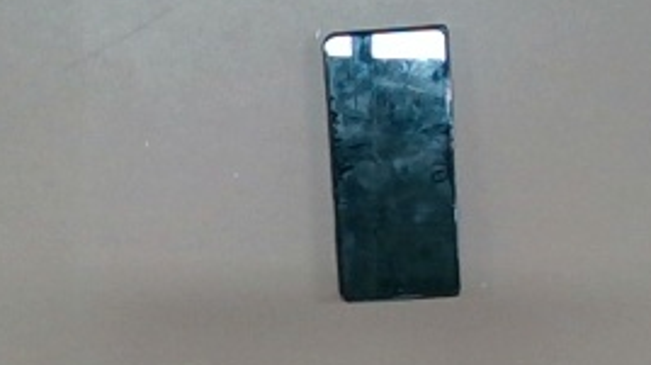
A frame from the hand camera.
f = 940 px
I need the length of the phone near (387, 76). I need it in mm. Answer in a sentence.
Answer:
Based on the photo, the length of the phone near (387, 76) is estimated at 156 millimeters.
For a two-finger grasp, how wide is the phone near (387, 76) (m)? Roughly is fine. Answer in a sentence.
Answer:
From the image, the width of the phone near (387, 76) is estimated at 0.07 meters.
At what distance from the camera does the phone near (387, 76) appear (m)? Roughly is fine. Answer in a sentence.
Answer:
The camera is separated from the phone near (387, 76) by 0.54 meters.
